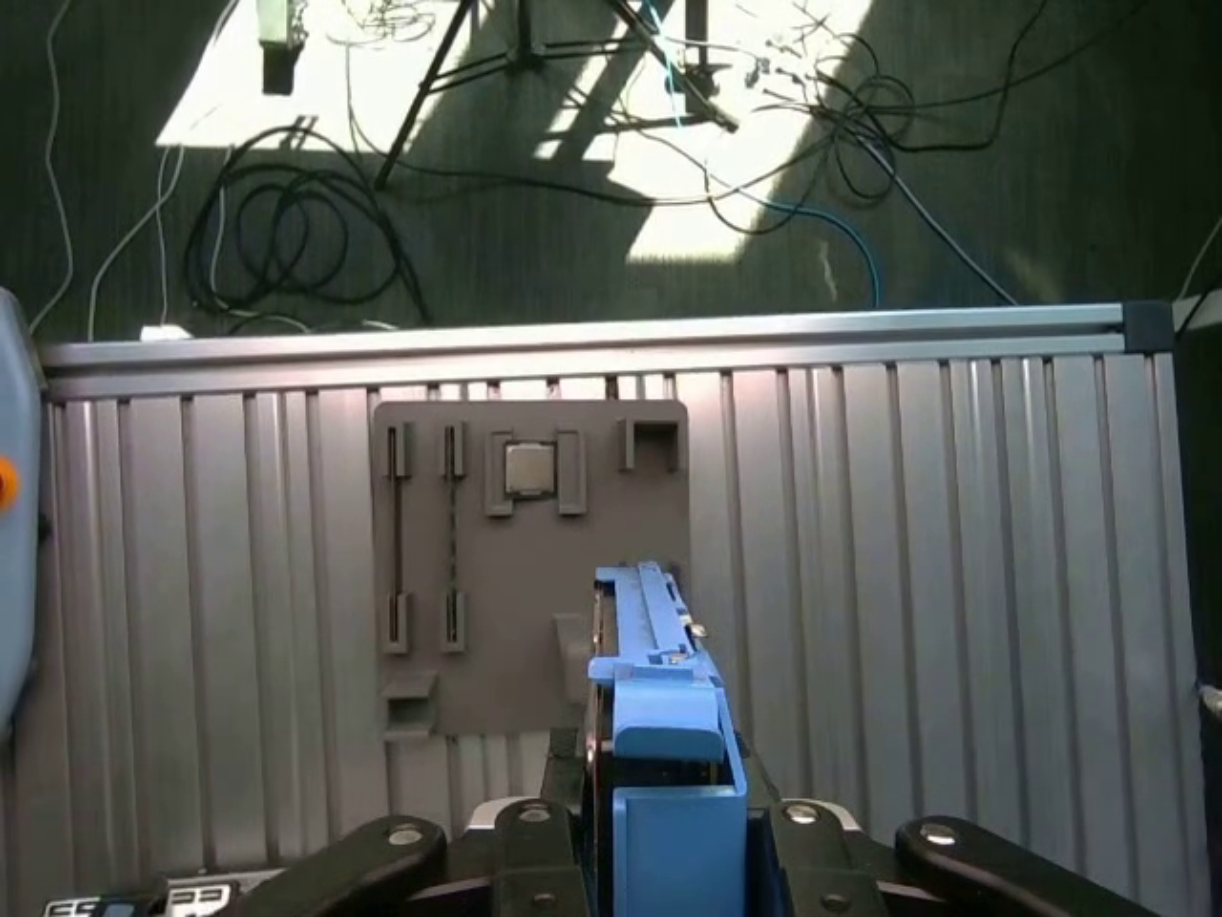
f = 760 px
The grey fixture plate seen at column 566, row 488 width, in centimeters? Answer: 20.6 cm
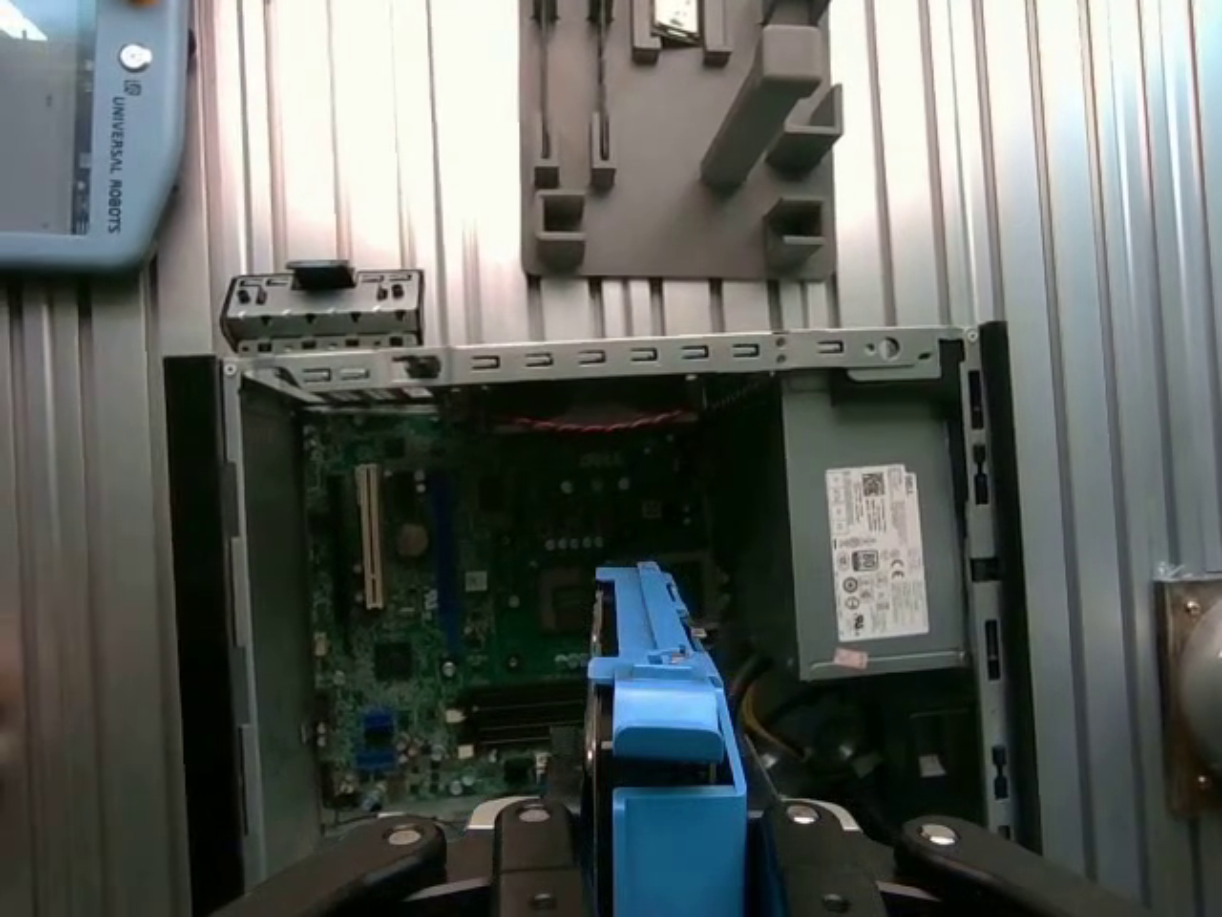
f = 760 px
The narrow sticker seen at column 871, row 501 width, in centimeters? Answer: 4.1 cm
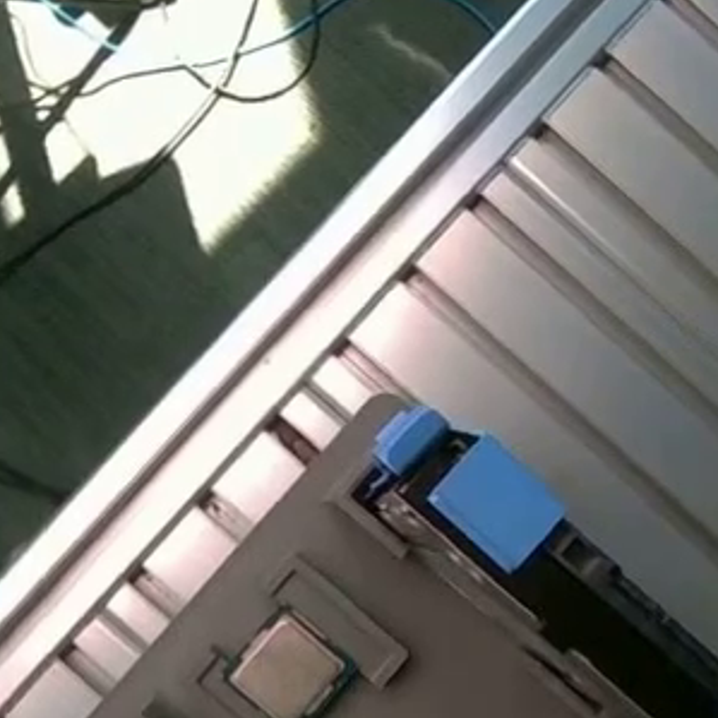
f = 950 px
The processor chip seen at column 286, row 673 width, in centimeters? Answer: 3.6 cm
